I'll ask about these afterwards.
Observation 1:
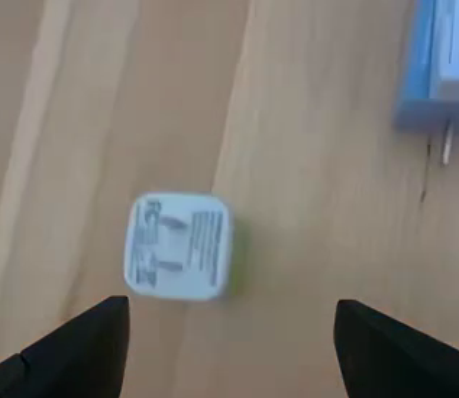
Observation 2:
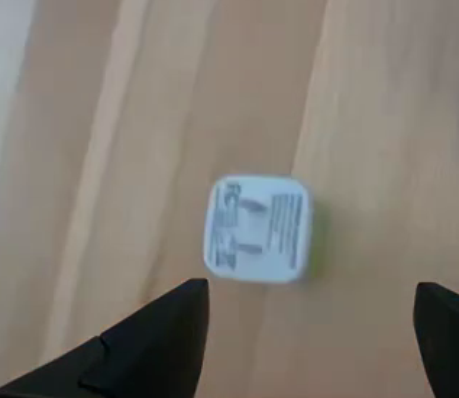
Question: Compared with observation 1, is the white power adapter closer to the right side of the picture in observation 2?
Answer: yes

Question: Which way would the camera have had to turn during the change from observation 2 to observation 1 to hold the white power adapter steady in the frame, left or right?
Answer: left

